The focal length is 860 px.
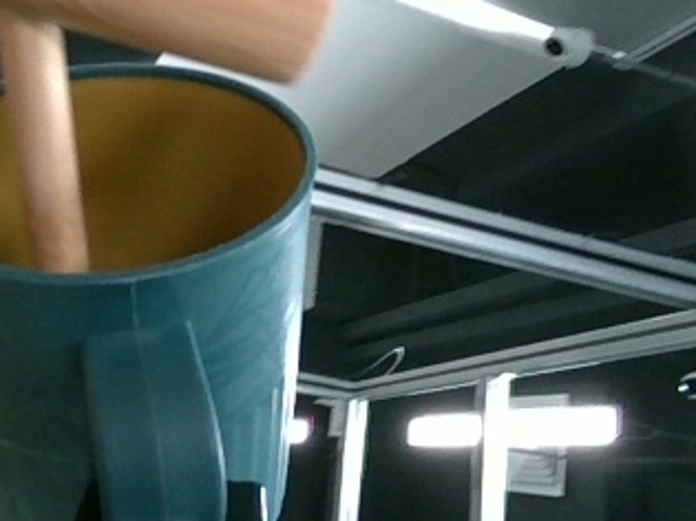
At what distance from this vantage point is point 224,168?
187 mm

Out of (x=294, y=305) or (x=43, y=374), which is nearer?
(x=43, y=374)

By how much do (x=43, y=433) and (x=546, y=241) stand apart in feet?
2.838

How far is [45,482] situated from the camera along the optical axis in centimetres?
14.4

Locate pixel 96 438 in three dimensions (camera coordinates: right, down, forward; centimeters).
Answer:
(-3.6, 2.5, 11.9)

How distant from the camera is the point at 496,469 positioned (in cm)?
156.0

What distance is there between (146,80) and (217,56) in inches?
2.28

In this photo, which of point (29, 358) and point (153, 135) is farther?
point (153, 135)

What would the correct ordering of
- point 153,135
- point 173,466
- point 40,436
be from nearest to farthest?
point 173,466 → point 40,436 → point 153,135

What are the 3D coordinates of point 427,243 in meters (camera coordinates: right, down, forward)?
(0.079, -0.018, 0.905)

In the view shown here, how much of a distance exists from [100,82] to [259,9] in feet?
0.226

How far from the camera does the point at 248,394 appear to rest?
0.149 meters

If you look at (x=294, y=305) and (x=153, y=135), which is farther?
(x=153, y=135)

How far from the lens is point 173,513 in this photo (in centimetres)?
11.9

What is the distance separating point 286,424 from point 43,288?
0.065 meters

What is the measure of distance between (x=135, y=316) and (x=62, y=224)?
0.028 m

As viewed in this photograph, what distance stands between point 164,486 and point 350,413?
6.265ft

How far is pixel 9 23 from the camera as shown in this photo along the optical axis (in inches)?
4.83

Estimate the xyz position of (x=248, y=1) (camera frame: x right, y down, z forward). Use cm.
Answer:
(-1.5, -3.8, 12.3)

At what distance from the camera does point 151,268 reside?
0.416ft

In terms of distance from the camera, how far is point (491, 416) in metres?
1.565

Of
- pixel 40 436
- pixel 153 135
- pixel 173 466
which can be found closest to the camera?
pixel 173 466

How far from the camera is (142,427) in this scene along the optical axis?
0.389 feet
